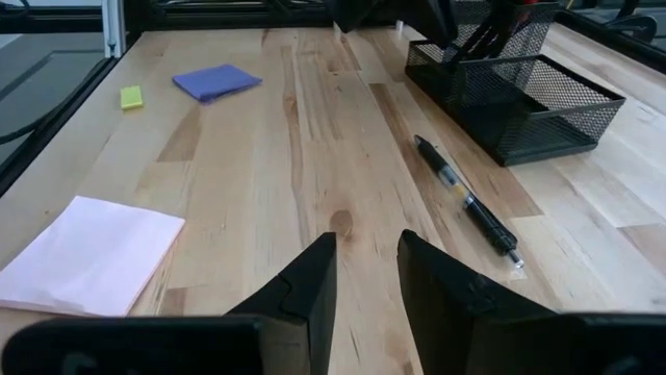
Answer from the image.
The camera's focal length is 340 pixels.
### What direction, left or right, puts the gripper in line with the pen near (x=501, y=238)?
Right, judging by the image.

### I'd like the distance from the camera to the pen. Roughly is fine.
Maybe 22 cm.

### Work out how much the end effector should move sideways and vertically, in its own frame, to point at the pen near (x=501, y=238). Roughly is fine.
It's 10 cm to the right and 5 cm down in the gripper's frame.

